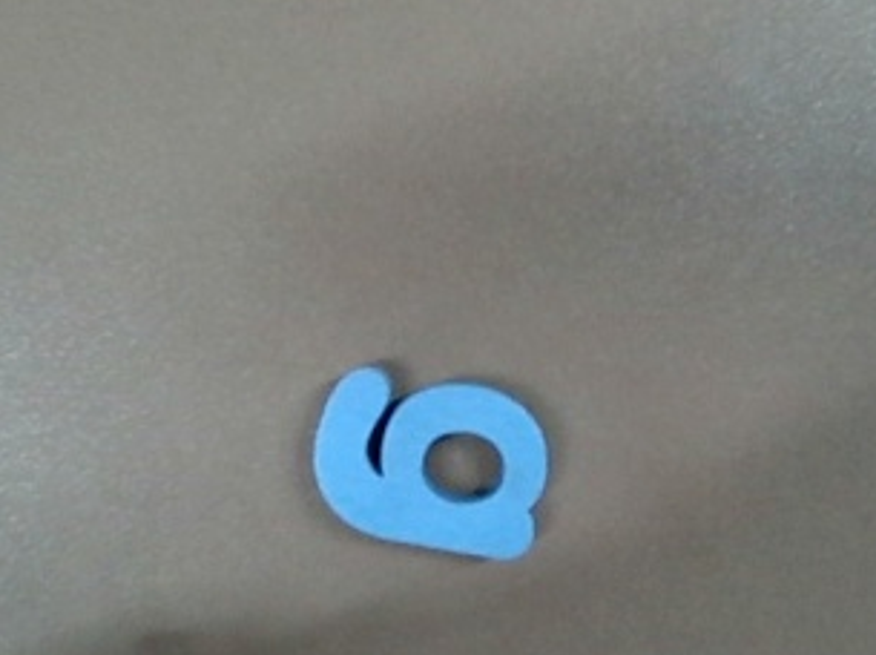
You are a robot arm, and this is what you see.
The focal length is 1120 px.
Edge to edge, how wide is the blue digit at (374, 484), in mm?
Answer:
My estimate is 23 mm.
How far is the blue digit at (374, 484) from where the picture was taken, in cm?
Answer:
Around 15.9 cm.
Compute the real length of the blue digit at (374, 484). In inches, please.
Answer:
About 1.3 in.
